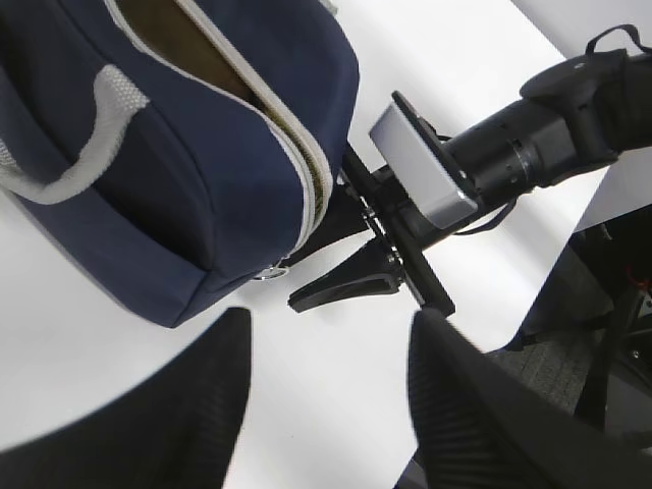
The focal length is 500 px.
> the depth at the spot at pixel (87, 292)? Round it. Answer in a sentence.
The estimated depth of the spot at pixel (87, 292) from the camera is 31 cm.
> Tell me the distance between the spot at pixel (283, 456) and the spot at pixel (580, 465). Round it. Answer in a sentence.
From the spot at pixel (283, 456) to the spot at pixel (580, 465) it is 30 cm.
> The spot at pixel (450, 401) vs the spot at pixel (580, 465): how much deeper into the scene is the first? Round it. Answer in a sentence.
The additional distance from the camera to the spot at pixel (450, 401), beyond the spot at pixel (580, 465), is 3 cm.
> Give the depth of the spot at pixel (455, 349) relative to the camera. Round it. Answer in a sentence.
Looking through the camera, the spot at pixel (455, 349) is about 10 cm away.
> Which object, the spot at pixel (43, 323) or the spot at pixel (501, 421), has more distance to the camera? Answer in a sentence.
Between the spot at pixel (43, 323) and the spot at pixel (501, 421), the more distant from the lens is the spot at pixel (43, 323).
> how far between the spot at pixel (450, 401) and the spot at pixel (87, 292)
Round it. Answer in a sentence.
The spot at pixel (450, 401) and the spot at pixel (87, 292) are 27 cm apart.
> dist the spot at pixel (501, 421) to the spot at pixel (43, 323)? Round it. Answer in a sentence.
The estimated distance from the spot at pixel (43, 323) to the spot at pixel (501, 421) is 29 cm.
